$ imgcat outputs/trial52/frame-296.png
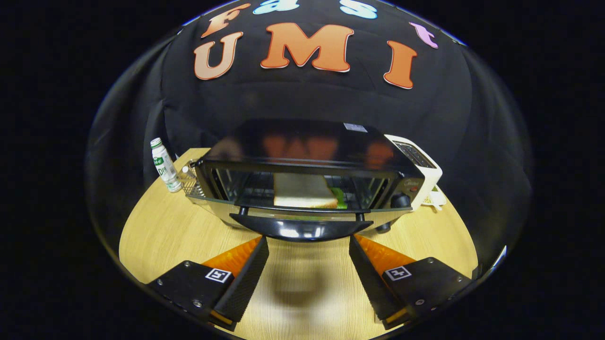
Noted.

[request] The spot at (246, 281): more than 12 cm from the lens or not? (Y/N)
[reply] N
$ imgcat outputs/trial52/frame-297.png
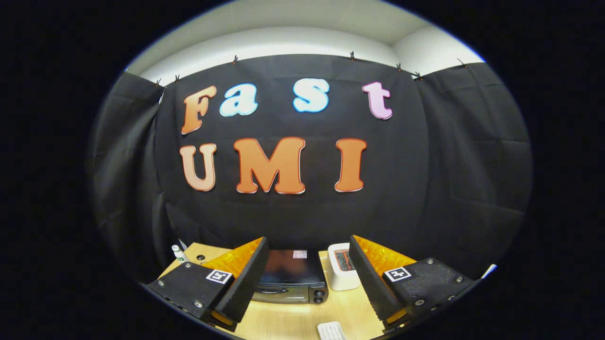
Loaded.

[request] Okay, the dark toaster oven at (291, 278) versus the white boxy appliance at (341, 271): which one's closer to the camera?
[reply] Of the dark toaster oven at (291, 278) and the white boxy appliance at (341, 271), the camera is closer to the dark toaster oven.
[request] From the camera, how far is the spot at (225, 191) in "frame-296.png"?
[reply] The image puts the spot at (225, 191) in "frame-296.png" at a depth of 21.8 cm.
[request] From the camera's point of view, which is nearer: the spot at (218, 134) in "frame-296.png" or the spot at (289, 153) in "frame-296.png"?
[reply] Of the spot at (218, 134) in "frame-296.png" and the spot at (289, 153) in "frame-296.png", nearest the camera position is the spot at (289, 153) in "frame-296.png".
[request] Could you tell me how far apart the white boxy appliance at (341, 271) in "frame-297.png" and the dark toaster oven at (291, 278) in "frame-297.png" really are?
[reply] The Euclidean distance from the white boxy appliance at (341, 271) in "frame-297.png" to the dark toaster oven at (291, 278) in "frame-297.png" measures 16.9 cm.
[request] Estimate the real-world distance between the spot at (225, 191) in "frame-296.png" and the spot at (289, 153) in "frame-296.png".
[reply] From the spot at (225, 191) in "frame-296.png" to the spot at (289, 153) in "frame-296.png" it is 12.6 cm.
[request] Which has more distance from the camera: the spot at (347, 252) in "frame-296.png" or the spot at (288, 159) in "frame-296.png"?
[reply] Of the spot at (288, 159) in "frame-296.png" and the spot at (347, 252) in "frame-296.png", the one with the larger depth is the spot at (347, 252) in "frame-296.png".
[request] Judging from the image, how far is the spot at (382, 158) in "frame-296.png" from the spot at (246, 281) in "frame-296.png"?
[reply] The segment joining the spot at (382, 158) in "frame-296.png" and the spot at (246, 281) in "frame-296.png" has a length of 22.5 cm.
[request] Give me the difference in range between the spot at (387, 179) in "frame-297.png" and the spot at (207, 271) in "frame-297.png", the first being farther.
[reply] Taking the spot at (207, 271) in "frame-297.png" as the reference, the spot at (387, 179) in "frame-297.png" is farther away by 71.4 cm.
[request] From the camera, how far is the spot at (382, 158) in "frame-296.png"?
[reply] The distance between the camera and the spot at (382, 158) in "frame-296.png" comes out to 20.2 cm.
